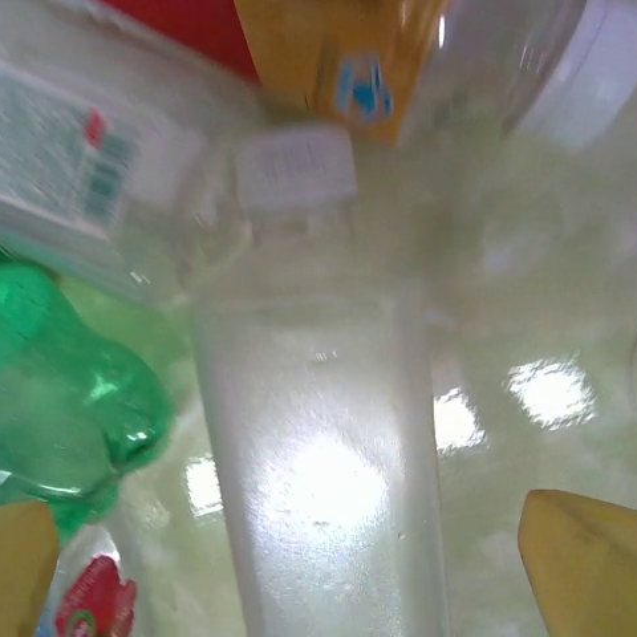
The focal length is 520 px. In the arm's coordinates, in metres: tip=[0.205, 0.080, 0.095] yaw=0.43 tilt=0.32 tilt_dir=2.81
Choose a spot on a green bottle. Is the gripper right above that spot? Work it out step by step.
Green bottle: pixel (39, 408)
Spot straight below the gripper: (343, 376)
Gap right in the picture ≈ -0.073 m
Gap up in the picture ≈ 0.006 m (as if seen from straight overhead; perspective puts the point's pixel below the landing spot)
Picture right, in the arm's axes = (cos(yaw), sin(yaw)) = (cos(0.43), sin(0.43)) = (0.909, 0.417)
Picture up, in the arm's axes = (-sin(yaw), cos(yaw)) = (-0.417, 0.909)
Move = gap right × picture right + gap up × picture up = -0.073 × (0.909, 0.417) + 0.006 × (-0.417, 0.909) = (-0.069, -0.025) m
New position = tip + move = (0.205, 0.080) + (-0.069, -0.025) = (0.136, 0.055) m
Length of the move = √((-0.069)² + (-0.025)²) = 0.073 m
Lined up (within 0.02 m)? 0.073 ≥ 0.02, so no
